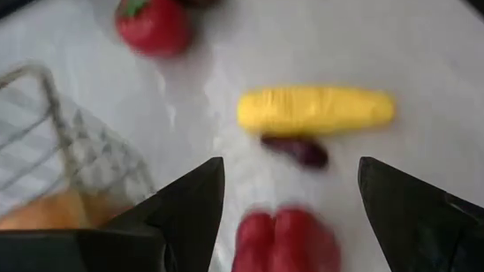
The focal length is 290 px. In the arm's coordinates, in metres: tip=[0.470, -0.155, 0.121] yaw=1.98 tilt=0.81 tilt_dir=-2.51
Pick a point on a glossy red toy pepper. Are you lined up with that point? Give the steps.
Glossy red toy pepper: at (284, 245)
Going straight down, the gripper lands at: (315, 212)
Offset right in the image ≈ -0.011 m
Offset up in the image ≈ -0.025 m
Image right, in the arm's axes = (cos(yaw), sin(yaw)) = (cos(1.98), sin(1.98)) = (-0.398, 0.917)
Image up, in the arm's axes = (-sin(yaw), cos(yaw)) = (-0.917, -0.398)
Move = offset right × image right + offset up × image up = -0.011 × (-0.398, 0.917) + (-0.025) × (-0.917, -0.398) = (0.027, 0.000) m
Goal = tip + move = (0.470, -0.155) + (0.027, 0.000) = (0.497, -0.155) m
Length of the move = √(0.027² + 0.000²) = 0.027 m
Lined up (within 0.02 m)? 0.027 ≥ 0.02, so no
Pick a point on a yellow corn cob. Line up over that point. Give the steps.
Yellow corn cob: at (315, 109)
Going straight down, the gripper lands at: (315, 212)
Offset right in the image ≈ 0.008 m
Offset up in the image ≈ 0.066 m
Image right, in the arm's axes = (cos(yaw), sin(yaw)) = (cos(1.98), sin(1.98)) = (-0.398, 0.917)
Image up, in the arm's axes = (-sin(yaw), cos(yaw)) = (-0.917, -0.398)
Move = offset right × image right + offset up × image up = 0.008 × (-0.398, 0.917) + 0.066 × (-0.917, -0.398) = (-0.064, -0.019) m
Goal = tip + move = (0.470, -0.155) + (-0.064, -0.019) = (0.406, -0.174) m
Length of the move = √((-0.064)² + (-0.019)²) = 0.067 m
Already lined up (within 0.02 m)? 0.067 ≥ 0.02, so no
